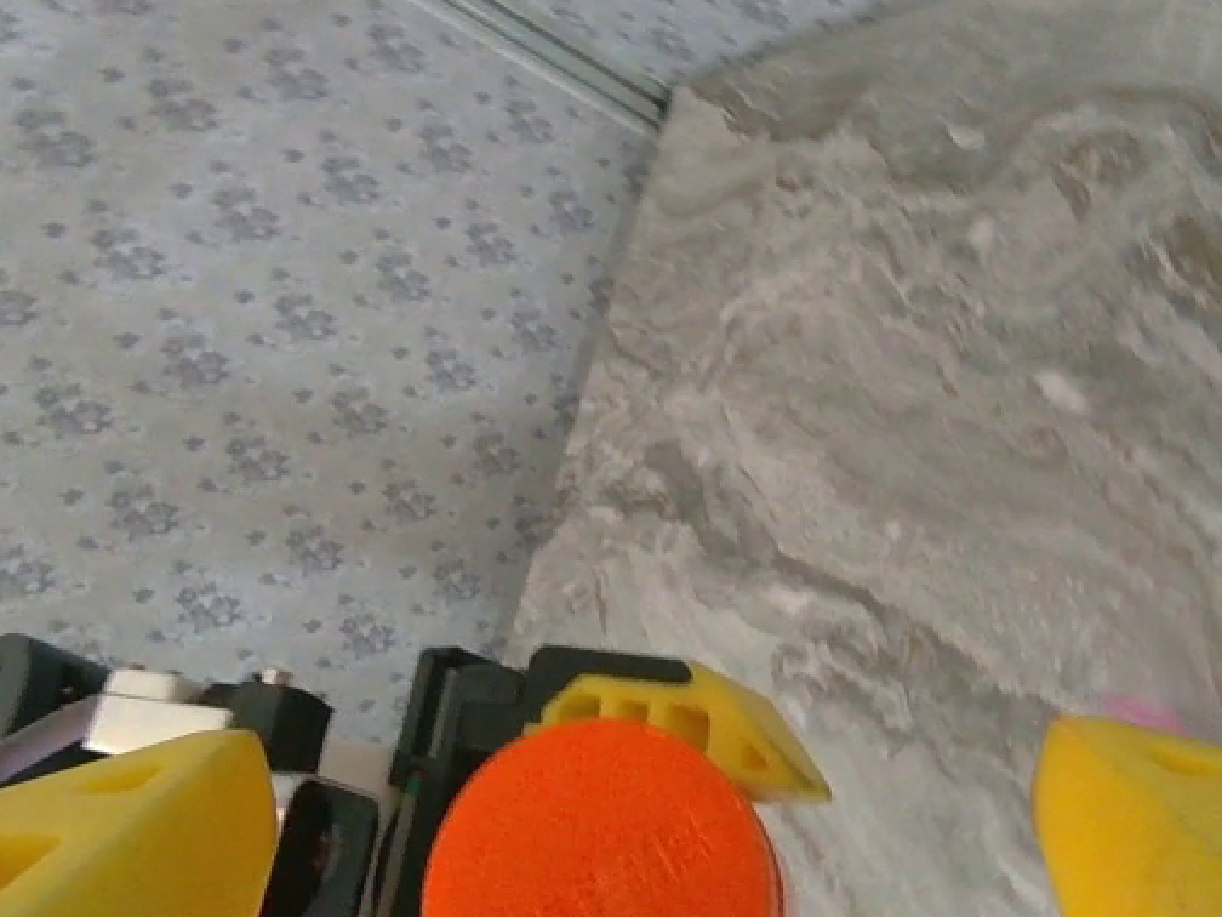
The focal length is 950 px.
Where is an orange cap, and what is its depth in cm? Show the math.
Location: (600, 859)
Opposite edges: (432, 855), (772, 855)
Apparent size = 772 - 432 = 340 px
True size ≈ 4.8 cm
Depth = focal length * true size / apparent size = 950 * 4.8 / 340 = 13.4 cm
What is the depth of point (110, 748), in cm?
18.2
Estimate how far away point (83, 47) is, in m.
0.649
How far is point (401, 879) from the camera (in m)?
0.207
